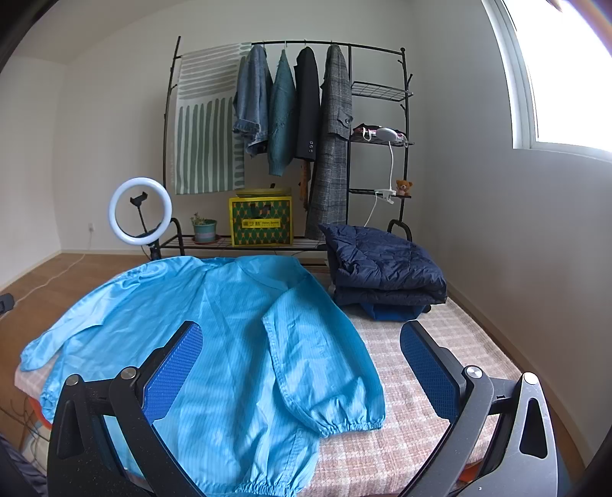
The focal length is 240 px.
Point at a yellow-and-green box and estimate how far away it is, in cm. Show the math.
Location: (262, 221)
Endpoints: (230, 222), (292, 220)
Apparent size = √((292 − 230)² + (222 − 220)²) = 62 px
Actual size ≈ 32.5 cm
Distance from the camera = focal length × actual size ÷ apparent size = 240 × 32.5 ÷ 62 = 125.8 cm
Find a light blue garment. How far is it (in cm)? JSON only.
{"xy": [283, 373], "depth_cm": 33.3}
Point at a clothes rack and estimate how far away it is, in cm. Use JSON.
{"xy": [360, 88], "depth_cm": 101.0}
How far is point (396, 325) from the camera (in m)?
0.485
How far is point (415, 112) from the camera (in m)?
1.426
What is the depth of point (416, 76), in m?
1.350
